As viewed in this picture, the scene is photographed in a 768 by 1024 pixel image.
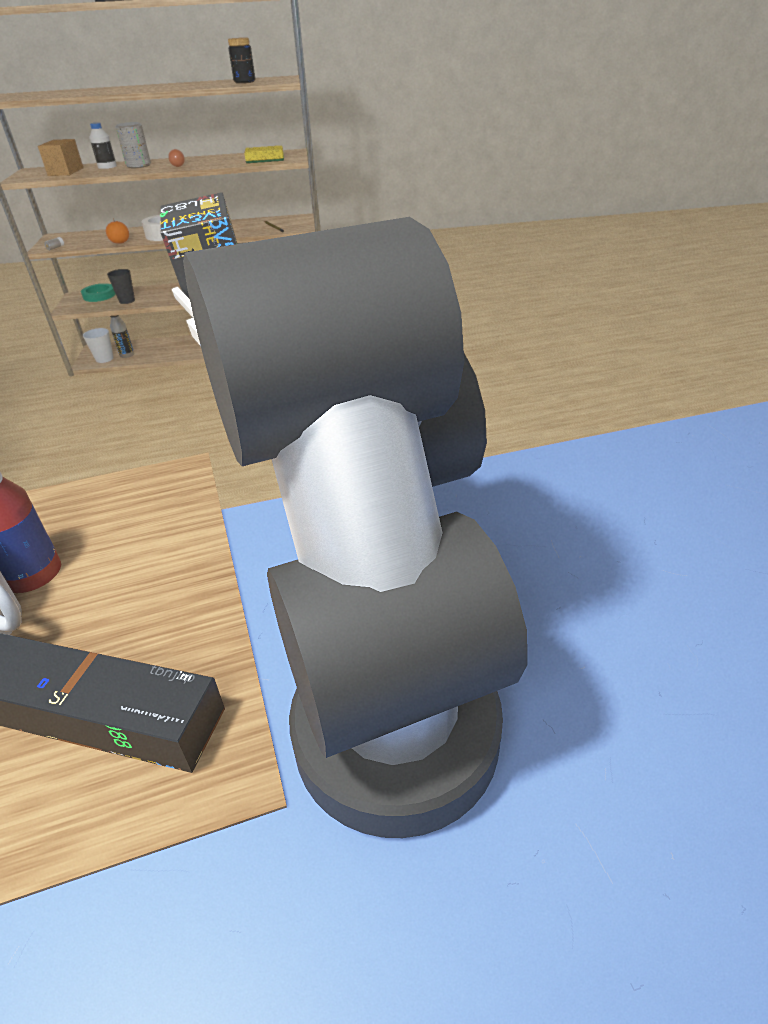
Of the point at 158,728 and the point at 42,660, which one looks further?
the point at 42,660

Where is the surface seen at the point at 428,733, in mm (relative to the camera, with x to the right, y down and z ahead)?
(25, 123, 354)

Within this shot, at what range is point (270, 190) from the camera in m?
3.116

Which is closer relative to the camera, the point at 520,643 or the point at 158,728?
the point at 520,643

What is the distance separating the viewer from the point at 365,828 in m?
0.361

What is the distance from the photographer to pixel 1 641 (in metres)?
0.441

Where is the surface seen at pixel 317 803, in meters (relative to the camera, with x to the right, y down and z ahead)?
(-0.040, 0.174, 0.380)

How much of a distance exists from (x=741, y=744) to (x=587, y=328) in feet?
7.028

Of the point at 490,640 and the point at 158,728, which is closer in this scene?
the point at 490,640

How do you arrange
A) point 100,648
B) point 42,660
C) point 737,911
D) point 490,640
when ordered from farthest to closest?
1. point 100,648
2. point 42,660
3. point 737,911
4. point 490,640

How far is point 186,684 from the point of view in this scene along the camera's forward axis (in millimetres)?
408

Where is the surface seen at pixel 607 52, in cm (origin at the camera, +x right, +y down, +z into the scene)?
(102.6, -211.0, 292.7)

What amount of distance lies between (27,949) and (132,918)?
5.3 cm

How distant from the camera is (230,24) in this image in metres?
2.698

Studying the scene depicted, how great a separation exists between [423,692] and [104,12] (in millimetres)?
3367

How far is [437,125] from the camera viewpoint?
9.936 feet

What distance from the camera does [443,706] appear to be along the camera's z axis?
1.065ft

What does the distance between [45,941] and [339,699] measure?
21.6 centimetres

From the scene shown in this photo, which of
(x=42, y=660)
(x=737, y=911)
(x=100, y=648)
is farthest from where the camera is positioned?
(x=100, y=648)

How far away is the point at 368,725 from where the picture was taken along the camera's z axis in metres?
0.302

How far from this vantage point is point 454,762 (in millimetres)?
365

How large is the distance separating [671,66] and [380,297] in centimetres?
363.2

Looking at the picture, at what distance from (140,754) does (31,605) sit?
0.192 metres
